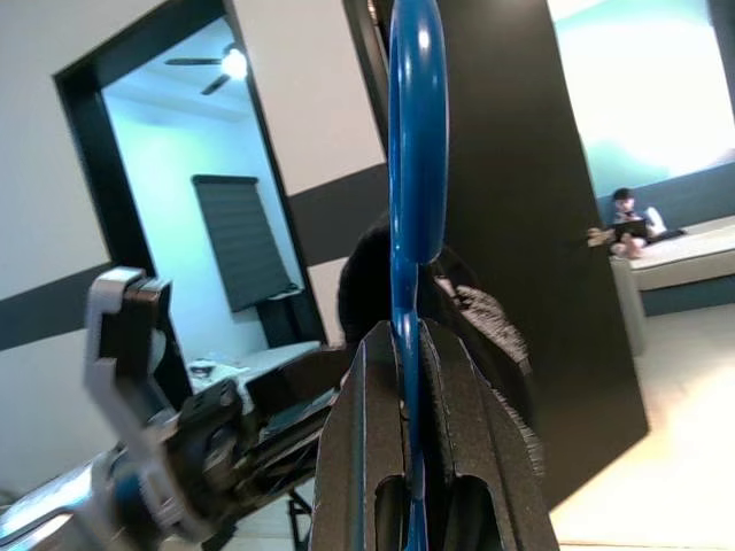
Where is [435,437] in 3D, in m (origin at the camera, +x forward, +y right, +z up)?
(0.072, 0.011, -0.027)

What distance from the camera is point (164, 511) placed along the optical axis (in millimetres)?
184

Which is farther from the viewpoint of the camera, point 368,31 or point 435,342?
point 368,31

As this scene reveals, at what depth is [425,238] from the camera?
0.083 m

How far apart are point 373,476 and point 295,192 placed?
1022 millimetres

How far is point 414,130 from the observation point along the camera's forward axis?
7.6 cm

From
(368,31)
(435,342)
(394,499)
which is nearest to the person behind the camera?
(394,499)

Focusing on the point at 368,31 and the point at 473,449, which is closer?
the point at 473,449

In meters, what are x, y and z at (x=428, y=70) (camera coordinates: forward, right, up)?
(0.076, 0.010, 0.032)

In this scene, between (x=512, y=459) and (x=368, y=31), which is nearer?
(x=512, y=459)

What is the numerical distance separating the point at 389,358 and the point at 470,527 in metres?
0.030

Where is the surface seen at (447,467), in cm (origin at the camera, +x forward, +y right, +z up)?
(6.6, 1.1, -2.9)

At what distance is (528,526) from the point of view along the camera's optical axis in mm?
61

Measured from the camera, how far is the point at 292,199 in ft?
3.464

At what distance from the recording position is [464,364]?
0.270ft

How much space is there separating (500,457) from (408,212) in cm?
4.1

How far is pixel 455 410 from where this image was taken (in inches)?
2.86

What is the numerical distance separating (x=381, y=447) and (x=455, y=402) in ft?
0.046

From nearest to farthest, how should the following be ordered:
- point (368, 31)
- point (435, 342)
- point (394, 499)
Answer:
point (394, 499) → point (435, 342) → point (368, 31)

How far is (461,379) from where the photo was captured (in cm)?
7.9

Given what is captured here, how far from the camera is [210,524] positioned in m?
0.184

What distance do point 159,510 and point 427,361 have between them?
159 mm

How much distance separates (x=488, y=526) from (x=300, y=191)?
1.023 m
